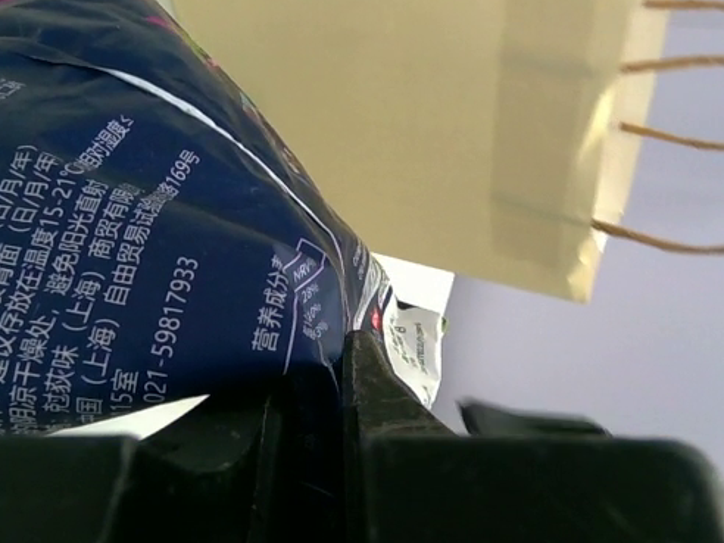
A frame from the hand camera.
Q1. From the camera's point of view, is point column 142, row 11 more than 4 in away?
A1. Yes.

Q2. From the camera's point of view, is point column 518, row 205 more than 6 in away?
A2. Yes.

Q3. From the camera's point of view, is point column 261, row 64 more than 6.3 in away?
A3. Yes.

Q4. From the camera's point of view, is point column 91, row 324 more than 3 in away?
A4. Yes.

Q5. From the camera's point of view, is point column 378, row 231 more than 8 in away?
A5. Yes.

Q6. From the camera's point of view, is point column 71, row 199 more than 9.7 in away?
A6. No.

